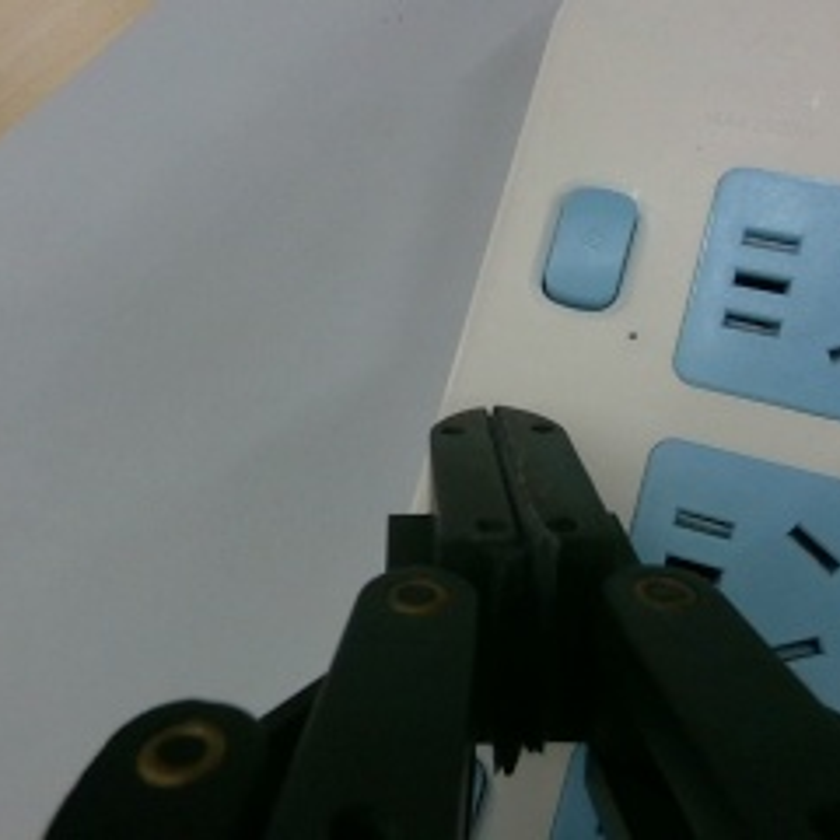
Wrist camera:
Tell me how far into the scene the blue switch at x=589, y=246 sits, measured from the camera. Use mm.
It's 114 millimeters away.

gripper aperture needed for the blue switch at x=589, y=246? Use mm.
Best guess: 11 millimeters.

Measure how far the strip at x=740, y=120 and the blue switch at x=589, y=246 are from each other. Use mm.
I'd say 30 millimeters.

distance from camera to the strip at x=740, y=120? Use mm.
Approximately 115 millimeters.

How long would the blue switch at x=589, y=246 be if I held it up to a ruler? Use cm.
It's 1.9 centimeters long.

